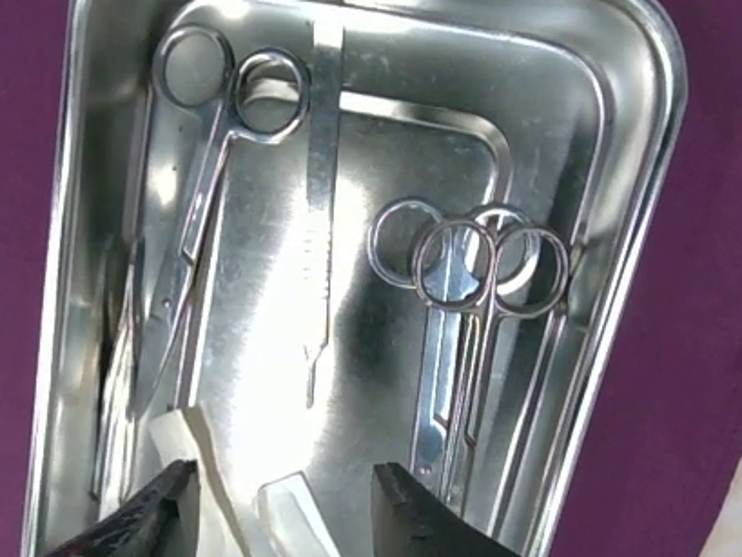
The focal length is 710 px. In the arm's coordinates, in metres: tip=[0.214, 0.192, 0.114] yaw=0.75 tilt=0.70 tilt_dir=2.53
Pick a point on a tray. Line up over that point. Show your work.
Tray: at (516, 80)
Spot straight below the gripper: (340, 379)
Offset right in the image ≈ 0.052 m
Offset up in the image ≈ 0.095 m
Image right, in the arm's axes = (cos(yaw), sin(yaw)) = (cos(0.75), sin(0.75)) = (0.732, 0.682)
Image up, in the arm's axes = (-sin(yaw), cos(yaw)) = (-0.682, 0.732)
Move = offset right × image right + offset up × image up = 0.052 × (0.732, 0.682) + 0.095 × (-0.682, 0.732) = (-0.027, 0.105) m
Goal = tip + move = (0.214, 0.192) + (-0.027, 0.105) = (0.187, 0.297) m
Distance to move = √((-0.027)² + 0.105²) = 0.108 m
Lined up before the move (within 0.02 m)? 0.108 ≥ 0.02, so no
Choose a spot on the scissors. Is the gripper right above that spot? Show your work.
Scissors: at (218, 111)
Spot straight below the gripper: (340, 379)
Offset right in the image ≈ -0.041 m
Offset up in the image ≈ 0.088 m
Image right, in the arm's axes = (cos(yaw), sin(yaw)) = (cos(0.75), sin(0.75)) = (0.732, 0.682)
Image up, in the arm's axes = (-sin(yaw), cos(yaw)) = (-0.682, 0.732)
Move = offset right × image right + offset up × image up = -0.041 × (0.732, 0.682) + 0.088 × (-0.682, 0.732) = (-0.090, 0.036) m
Goal = tip + move = (0.214, 0.192) + (-0.090, 0.036) = (0.124, 0.228) m
Distance to move = √((-0.090)² + 0.036²) = 0.097 m
Lined up (within 0.02 m)? 0.097 ≥ 0.02, so no
